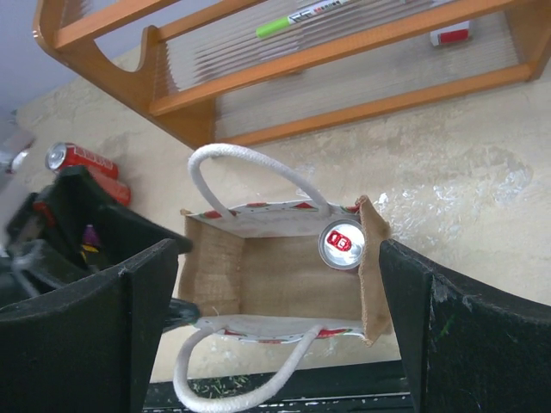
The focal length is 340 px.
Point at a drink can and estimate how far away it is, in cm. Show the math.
Location: (343, 238)
Edge pixels: (336, 268), (346, 219)
Span in pixels = √((346 − 336)² + (268 − 219)²) = 50 px
Real span ≈ 4.9 cm
Distance = focal length × real span ÷ span in pixels = 340 × 4.9 ÷ 50 = 33.3 cm
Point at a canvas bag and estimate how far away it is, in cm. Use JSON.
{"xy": [256, 277], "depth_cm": 50.4}
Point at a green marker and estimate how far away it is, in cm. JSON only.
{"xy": [308, 13], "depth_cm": 38.7}
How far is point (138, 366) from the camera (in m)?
0.108
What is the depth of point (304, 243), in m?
0.489
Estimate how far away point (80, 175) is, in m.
0.264
